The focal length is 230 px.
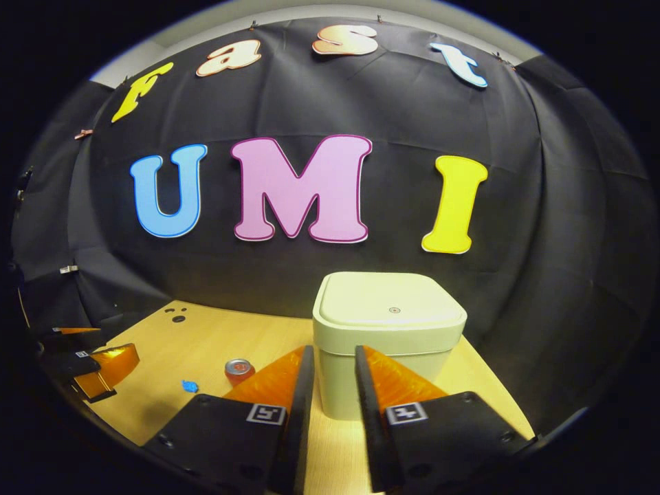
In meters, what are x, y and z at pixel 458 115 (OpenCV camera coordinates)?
(0.338, -0.399, 0.408)

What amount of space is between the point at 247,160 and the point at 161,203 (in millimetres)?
325

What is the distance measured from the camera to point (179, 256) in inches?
23.91

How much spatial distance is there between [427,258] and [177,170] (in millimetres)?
765

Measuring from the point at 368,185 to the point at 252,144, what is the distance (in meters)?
0.311

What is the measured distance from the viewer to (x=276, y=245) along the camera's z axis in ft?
1.895

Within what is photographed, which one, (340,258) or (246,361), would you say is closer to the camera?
(246,361)

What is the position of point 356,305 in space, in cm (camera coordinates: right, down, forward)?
(3.3, 8.3, 26.8)

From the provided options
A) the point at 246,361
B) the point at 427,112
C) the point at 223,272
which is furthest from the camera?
the point at 223,272

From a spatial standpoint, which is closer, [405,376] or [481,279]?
[405,376]

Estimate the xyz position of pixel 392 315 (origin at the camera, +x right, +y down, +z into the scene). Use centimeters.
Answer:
(7.2, 8.9, 23.8)

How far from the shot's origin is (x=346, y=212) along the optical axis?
0.532 meters

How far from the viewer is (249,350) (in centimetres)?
53.0

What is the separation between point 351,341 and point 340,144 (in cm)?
46.5

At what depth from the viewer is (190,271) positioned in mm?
643

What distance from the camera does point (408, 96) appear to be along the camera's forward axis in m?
0.408

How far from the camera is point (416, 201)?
1.674 ft

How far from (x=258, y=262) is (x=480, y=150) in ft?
2.363

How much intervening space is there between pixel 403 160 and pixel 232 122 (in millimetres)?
450

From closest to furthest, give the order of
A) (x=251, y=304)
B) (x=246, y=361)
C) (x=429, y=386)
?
(x=429, y=386)
(x=246, y=361)
(x=251, y=304)

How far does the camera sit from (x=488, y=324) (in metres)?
0.630

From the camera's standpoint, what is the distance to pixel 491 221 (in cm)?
50.5

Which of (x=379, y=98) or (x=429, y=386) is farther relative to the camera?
(x=379, y=98)
